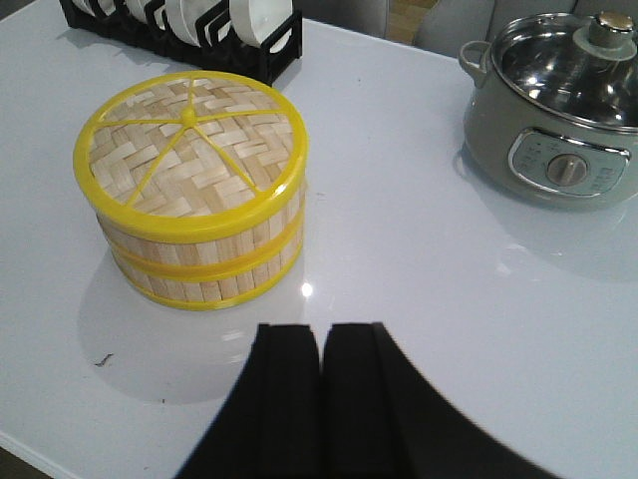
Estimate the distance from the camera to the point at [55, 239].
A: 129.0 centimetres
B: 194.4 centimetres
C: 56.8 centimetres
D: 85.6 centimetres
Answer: C
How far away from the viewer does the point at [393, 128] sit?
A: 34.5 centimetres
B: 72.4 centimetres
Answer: B
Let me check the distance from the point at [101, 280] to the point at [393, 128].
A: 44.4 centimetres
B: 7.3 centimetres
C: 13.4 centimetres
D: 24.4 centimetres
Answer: A
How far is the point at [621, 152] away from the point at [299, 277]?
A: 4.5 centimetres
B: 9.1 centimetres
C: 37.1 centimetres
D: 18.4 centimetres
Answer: C
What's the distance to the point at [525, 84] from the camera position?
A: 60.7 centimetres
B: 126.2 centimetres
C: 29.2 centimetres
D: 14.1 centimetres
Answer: A
